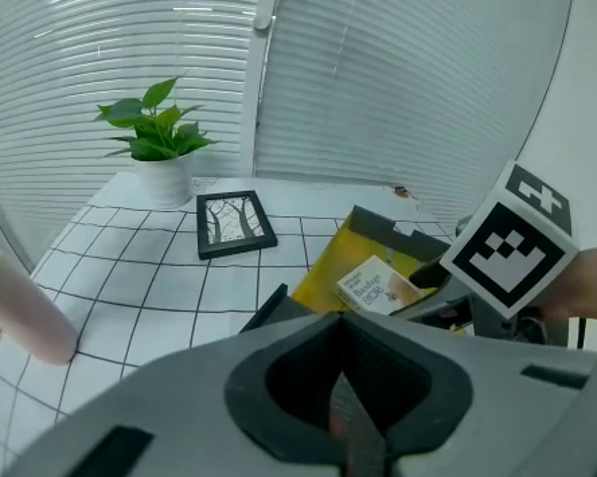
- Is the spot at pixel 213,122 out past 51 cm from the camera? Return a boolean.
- False
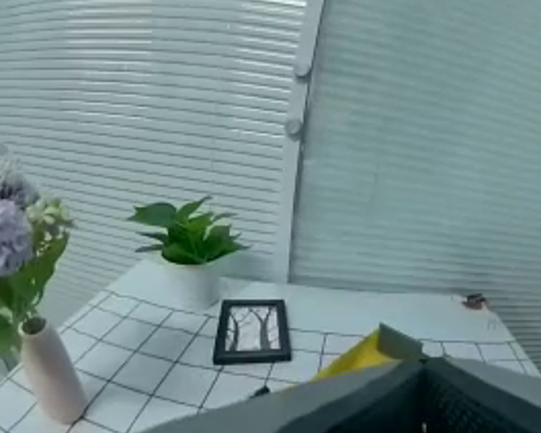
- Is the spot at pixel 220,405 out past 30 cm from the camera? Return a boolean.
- True
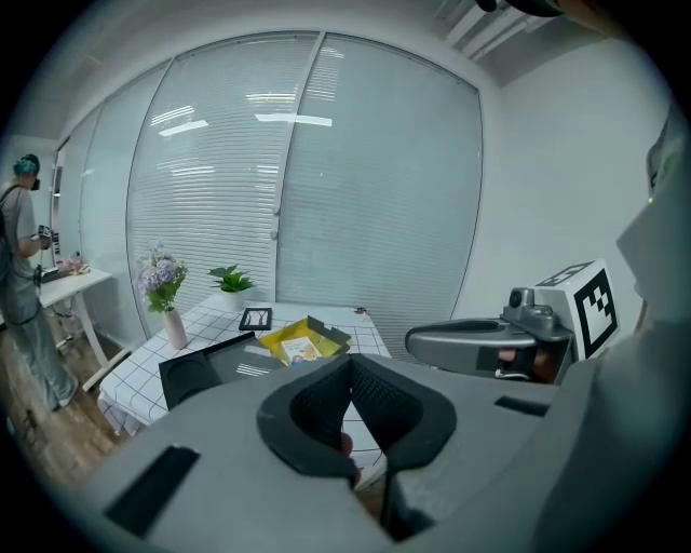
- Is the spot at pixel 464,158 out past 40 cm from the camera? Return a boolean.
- True
